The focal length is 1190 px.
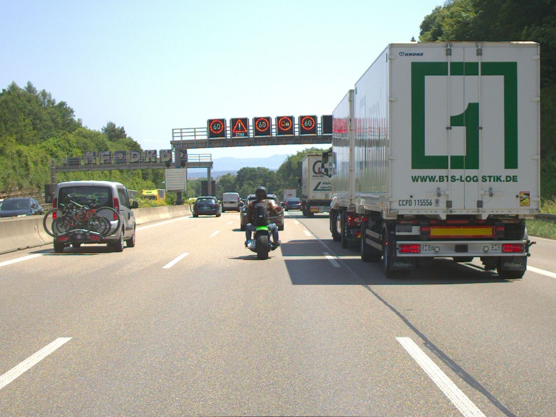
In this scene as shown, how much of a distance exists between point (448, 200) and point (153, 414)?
1197 centimetres

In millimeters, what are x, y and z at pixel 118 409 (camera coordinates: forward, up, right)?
(8334, -1399, -1117)

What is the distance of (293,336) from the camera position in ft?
41.6

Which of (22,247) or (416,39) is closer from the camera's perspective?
(416,39)

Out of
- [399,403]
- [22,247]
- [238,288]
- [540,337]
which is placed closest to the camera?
[399,403]

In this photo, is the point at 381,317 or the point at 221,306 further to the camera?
the point at 221,306

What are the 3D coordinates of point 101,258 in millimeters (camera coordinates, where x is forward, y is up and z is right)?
(27067, -1130, -4021)

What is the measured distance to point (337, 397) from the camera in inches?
348

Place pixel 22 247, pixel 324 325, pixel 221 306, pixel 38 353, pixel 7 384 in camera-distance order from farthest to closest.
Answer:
pixel 22 247
pixel 221 306
pixel 324 325
pixel 38 353
pixel 7 384

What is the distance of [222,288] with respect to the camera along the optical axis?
1881cm

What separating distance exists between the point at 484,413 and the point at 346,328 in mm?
5084

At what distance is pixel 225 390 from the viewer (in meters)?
9.31

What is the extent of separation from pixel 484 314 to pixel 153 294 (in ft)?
17.2

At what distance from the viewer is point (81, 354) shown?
11.2 m

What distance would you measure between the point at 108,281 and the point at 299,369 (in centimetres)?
1033

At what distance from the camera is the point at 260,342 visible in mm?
12062

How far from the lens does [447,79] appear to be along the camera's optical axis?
1933 centimetres

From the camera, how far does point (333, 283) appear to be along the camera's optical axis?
65.8 ft

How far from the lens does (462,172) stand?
762 inches

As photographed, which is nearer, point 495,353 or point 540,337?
point 495,353

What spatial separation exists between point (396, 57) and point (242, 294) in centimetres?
541

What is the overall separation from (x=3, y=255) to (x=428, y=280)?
39.2 feet

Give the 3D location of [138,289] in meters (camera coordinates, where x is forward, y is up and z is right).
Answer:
(18.55, -1.26, -2.17)
